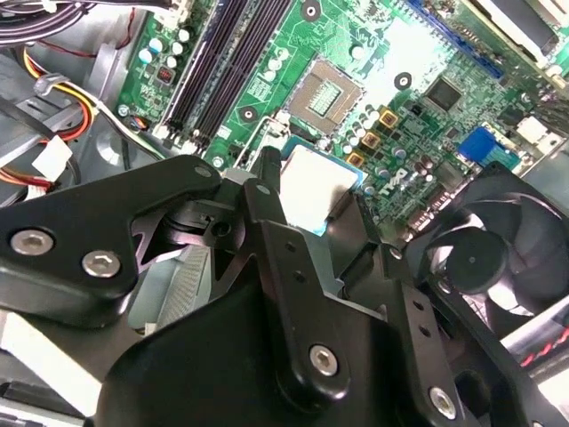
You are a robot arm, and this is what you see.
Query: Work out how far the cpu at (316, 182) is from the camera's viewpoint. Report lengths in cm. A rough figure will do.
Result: 15 cm.
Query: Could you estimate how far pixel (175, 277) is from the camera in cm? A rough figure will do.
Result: 32 cm.
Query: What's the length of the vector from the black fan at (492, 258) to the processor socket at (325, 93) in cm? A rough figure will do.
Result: 14 cm.
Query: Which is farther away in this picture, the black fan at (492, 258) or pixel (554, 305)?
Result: The black fan at (492, 258).
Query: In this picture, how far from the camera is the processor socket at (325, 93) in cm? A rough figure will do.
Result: 23 cm.
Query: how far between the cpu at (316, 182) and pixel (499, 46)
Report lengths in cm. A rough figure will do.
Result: 11 cm.
